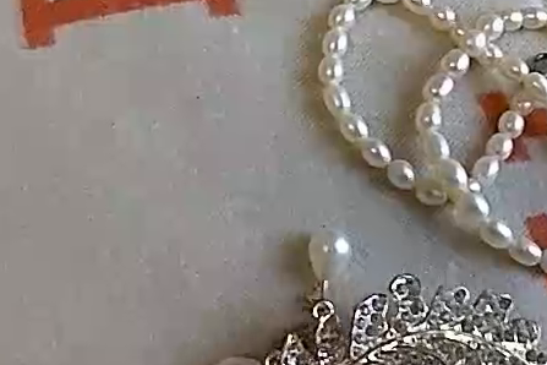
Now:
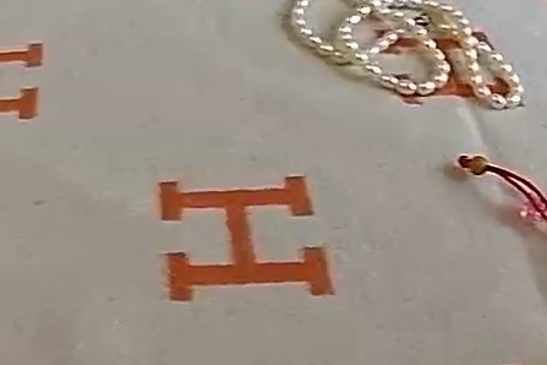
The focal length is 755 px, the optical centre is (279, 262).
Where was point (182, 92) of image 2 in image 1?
[147, 331]
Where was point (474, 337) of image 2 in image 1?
out of view
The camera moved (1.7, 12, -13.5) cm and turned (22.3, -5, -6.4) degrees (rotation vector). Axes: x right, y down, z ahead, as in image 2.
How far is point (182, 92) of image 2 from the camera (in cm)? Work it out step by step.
Match in image 1: (147, 331)
Lens distortion: small
Without the rotation = (147, 331) rotated by (-22.3, 5, 6.4) degrees = (178, 638)
Disparity in y = 638 − 92 = 546 px
Pixels from centre = 638 − 262 = 376 px
Depth = (focal length × move down − pixels from centre × move ahead) ÷ disparity = (755 × 12 − 376 × (-13.5)) ÷ 546 = (9060 − (-5076)) ÷ 546 = 14136 ÷ 546 = 25.9 cm
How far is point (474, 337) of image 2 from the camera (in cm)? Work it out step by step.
Match in image 1: out of view, so can't triangulate
Depth by eye ≈ 20.1 cm
